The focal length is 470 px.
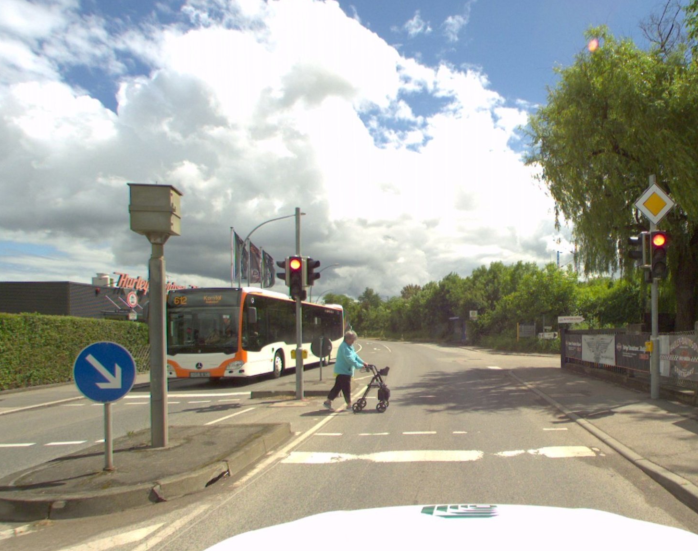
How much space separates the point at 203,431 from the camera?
22.4 feet

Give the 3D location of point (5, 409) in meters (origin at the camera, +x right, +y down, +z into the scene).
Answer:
(-7.00, 2.88, 11.45)

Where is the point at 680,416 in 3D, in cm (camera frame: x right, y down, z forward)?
(496, 206, 594)

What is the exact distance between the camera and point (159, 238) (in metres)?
5.22

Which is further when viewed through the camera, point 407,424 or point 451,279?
point 451,279

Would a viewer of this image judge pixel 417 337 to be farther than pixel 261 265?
Yes

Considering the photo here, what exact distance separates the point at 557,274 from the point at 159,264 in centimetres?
3209

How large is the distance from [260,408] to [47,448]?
11.1ft

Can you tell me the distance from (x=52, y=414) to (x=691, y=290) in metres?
21.0

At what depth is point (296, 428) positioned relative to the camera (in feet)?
24.4

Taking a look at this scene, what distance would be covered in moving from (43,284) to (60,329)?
15.1 meters

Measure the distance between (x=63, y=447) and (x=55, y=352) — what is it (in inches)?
370

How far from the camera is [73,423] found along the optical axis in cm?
922

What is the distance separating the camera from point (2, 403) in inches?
483

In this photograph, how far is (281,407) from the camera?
388 inches

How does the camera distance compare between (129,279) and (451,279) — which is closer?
(129,279)

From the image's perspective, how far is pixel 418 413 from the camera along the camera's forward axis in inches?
325

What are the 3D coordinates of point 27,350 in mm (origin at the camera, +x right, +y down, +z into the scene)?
(-8396, 2145, 14772)

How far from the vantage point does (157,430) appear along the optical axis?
23.5 ft

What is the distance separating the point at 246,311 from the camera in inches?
576

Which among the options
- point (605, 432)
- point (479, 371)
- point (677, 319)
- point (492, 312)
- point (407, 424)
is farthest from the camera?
point (492, 312)

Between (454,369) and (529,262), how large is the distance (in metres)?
25.2

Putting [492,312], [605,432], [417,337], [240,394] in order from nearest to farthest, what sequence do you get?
1. [605,432]
2. [240,394]
3. [492,312]
4. [417,337]
